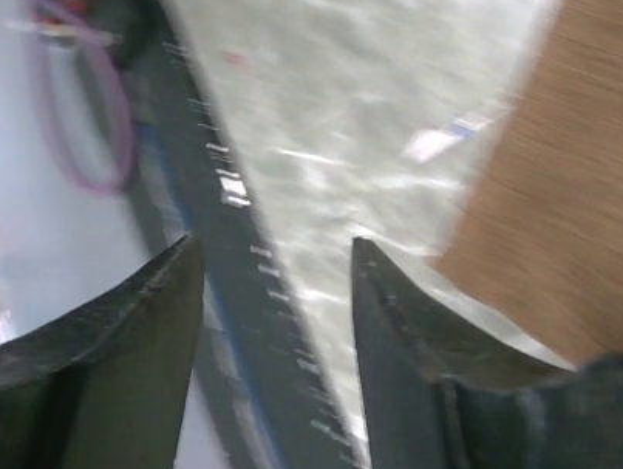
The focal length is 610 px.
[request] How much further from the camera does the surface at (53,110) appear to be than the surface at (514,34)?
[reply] 27.6 centimetres
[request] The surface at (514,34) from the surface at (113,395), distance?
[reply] 17.3 centimetres
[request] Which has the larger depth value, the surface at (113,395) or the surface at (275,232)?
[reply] The surface at (275,232)
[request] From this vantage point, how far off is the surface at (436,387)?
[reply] 6.3 centimetres
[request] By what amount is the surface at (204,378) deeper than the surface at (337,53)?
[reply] 13.3 centimetres
